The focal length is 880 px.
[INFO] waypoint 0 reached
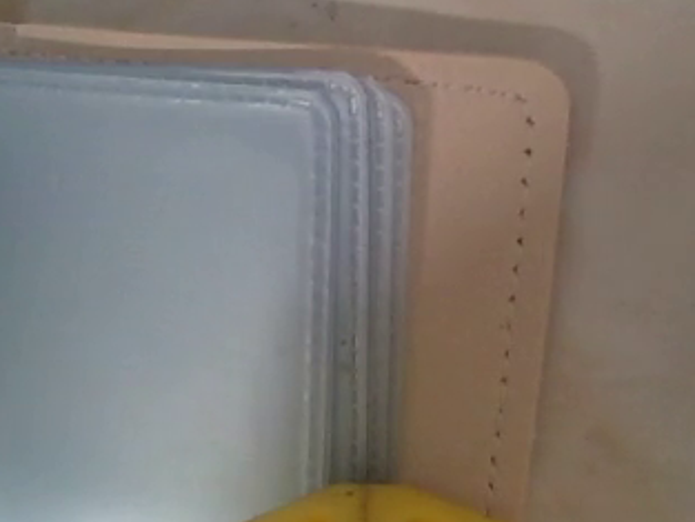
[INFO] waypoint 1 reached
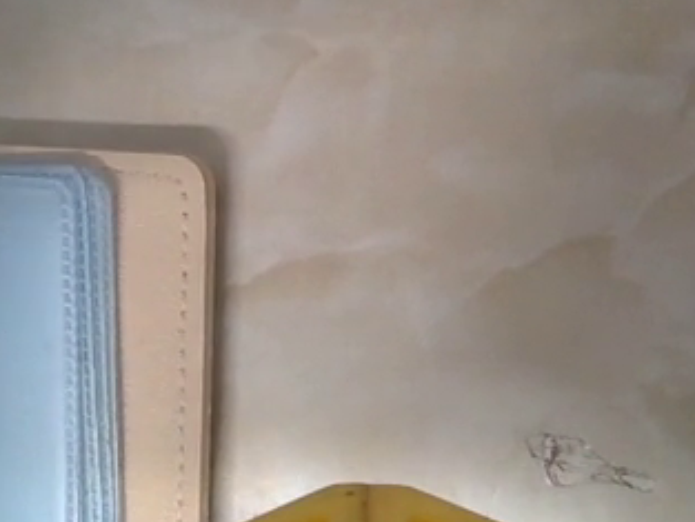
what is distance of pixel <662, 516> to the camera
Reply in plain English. It's about 11.5 centimeters away.
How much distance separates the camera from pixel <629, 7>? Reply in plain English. 10.8 centimeters from the camera.
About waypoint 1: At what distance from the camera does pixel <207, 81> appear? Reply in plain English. Roughly 13.0 centimeters.
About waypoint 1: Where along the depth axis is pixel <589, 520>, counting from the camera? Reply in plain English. Approximately 11.9 centimeters.
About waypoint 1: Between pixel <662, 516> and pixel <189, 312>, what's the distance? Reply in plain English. It's about 7.3 centimeters.
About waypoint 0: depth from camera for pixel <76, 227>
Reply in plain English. 9.8 centimeters.
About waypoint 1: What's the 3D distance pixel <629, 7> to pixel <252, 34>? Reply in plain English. Approximately 5.3 centimeters.
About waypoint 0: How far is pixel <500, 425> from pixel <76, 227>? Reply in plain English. They're about 5.1 centimeters apart.
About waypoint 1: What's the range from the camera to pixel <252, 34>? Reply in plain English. That's 12.7 centimeters.
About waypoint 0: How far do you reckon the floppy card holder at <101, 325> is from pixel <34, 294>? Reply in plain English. Straight line: 0.9 centimeters.
